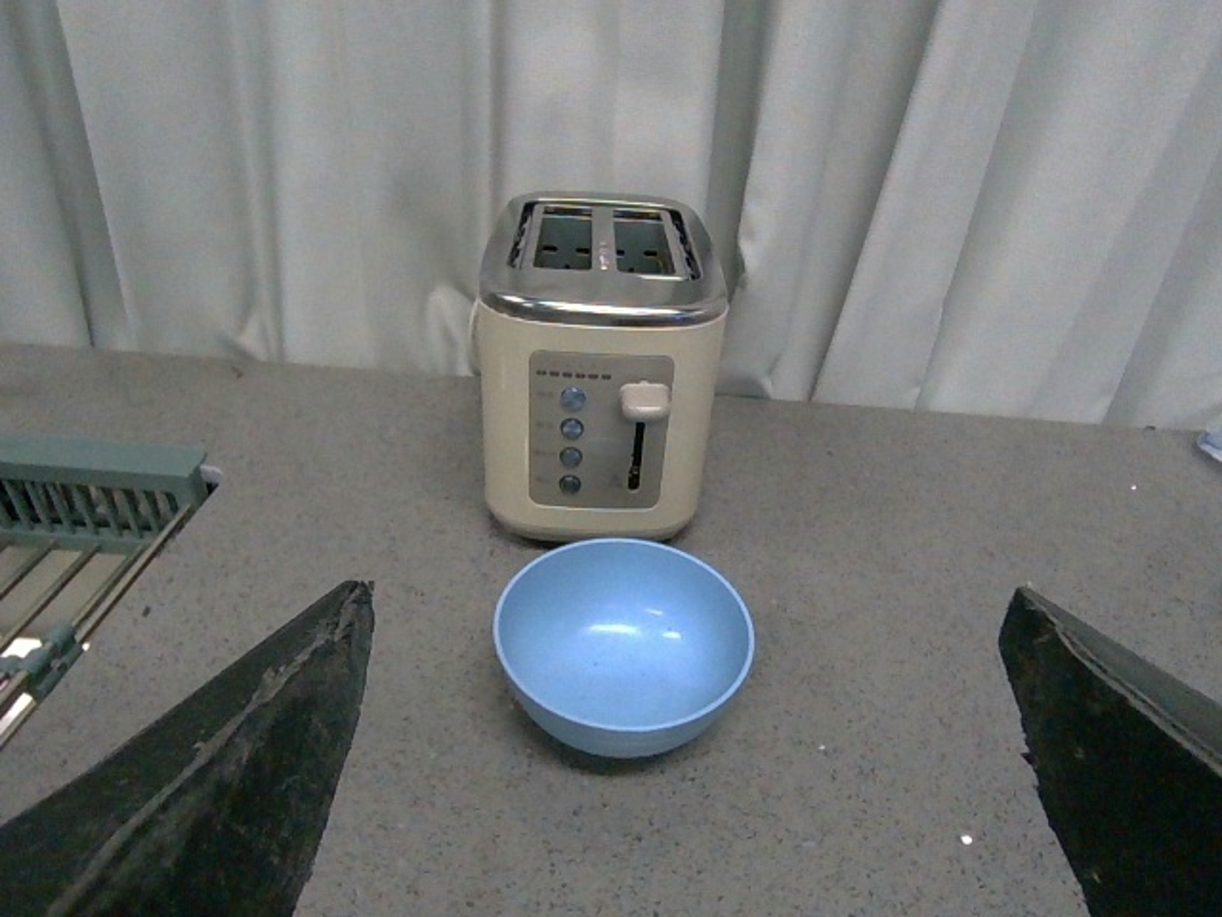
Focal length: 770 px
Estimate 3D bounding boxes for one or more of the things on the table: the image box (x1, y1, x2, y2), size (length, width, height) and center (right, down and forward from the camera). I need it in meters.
- blue bowl: [493, 539, 754, 758], [0.133, 0.131, 0.059], [0.006, 0.107, 0.404] m

